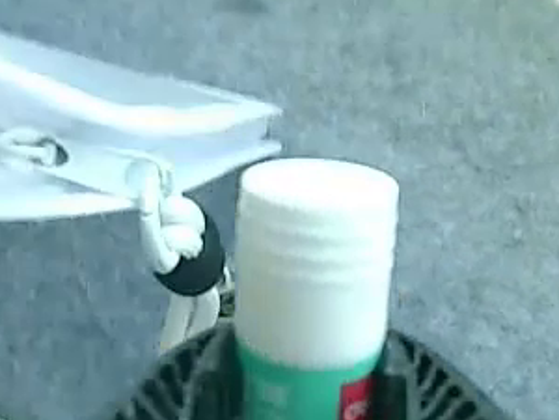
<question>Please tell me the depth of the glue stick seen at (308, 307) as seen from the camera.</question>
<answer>The photo places the glue stick seen at (308, 307) at a depth of 10.9 cm.</answer>
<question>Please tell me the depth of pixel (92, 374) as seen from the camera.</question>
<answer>The photo places pixel (92, 374) at a depth of 32.5 cm.</answer>
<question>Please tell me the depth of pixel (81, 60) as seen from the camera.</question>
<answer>The photo places pixel (81, 60) at a depth of 37.8 cm.</answer>
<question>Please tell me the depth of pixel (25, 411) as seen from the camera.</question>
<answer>The photo places pixel (25, 411) at a depth of 32.1 cm.</answer>
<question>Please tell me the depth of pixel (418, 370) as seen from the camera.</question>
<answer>The photo places pixel (418, 370) at a depth of 11.5 cm.</answer>
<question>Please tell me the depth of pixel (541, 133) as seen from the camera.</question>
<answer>The photo places pixel (541, 133) at a depth of 35.3 cm.</answer>
